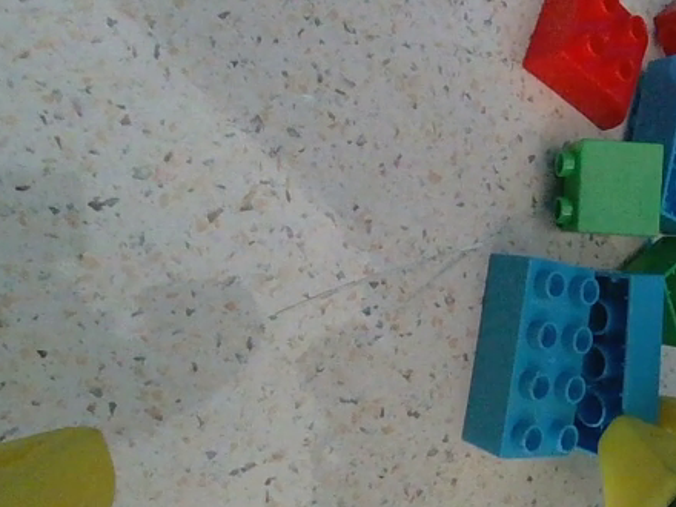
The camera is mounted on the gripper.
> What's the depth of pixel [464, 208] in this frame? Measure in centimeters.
19.3 centimeters
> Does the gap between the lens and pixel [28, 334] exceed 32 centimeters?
no
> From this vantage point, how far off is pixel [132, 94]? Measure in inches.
5.8 inches
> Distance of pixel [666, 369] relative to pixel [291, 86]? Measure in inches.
7.9 inches
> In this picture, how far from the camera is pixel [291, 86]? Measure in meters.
0.164 meters
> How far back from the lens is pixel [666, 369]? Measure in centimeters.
24.6 centimeters
